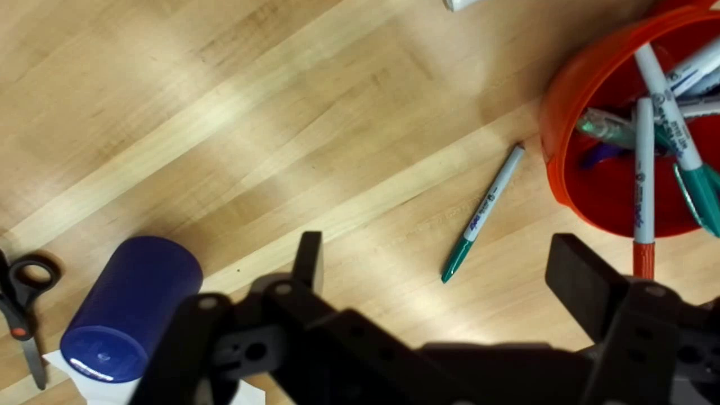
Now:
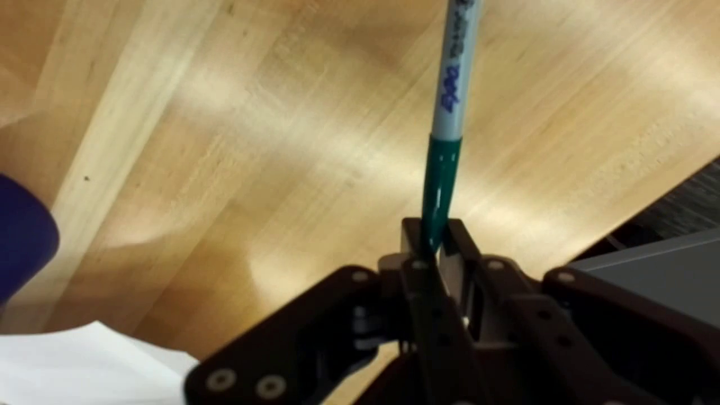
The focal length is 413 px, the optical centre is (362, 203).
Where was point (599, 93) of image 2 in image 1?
[521, 316]
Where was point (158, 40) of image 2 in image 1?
[326, 232]
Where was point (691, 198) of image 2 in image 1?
hidden
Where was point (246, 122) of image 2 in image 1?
[346, 276]
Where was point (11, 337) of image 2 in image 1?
hidden
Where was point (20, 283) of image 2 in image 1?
hidden
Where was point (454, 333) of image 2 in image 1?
on the gripper
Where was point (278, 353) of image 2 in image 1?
on the gripper
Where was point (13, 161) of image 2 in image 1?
[207, 254]
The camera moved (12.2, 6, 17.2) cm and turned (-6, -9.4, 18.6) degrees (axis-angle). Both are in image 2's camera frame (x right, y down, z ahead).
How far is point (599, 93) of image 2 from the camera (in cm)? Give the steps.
Match in image 1: (521, 316)
Lens distortion: small
Corrected for the turn = (521, 316) rotated by (6, 9.4, -18.6) degrees = (624, 208)
Parallax in y = 208 − 93 = 115 px
Pixels from centre = 208 − 203 = 5 px
Depth = (focal length × move down − pixels from centre × move ahead) / parallax = (413 × 6 − 5 × 17.2) / 115 = (2478 − 86) / 115 = 2392 / 115 = 20.8 cm
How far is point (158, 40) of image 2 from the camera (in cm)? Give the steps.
Match in image 1: (326, 232)
Lens distortion: small
Corrected for the turn = (326, 232) rotated by (6, 9.4, -18.6) degrees = (397, 188)
Parallax in x = 397 − 158 = 239 px
Pixels from centre = 397 − 362 = 35 px
Depth = (focal length × move right − pixels from centre × move ahead) / parallax = (413 × 12.2 − 35 × 17.2) / 239 = (5038.6 − 602) / 239 = 4436.6 / 239 = 18.6 cm
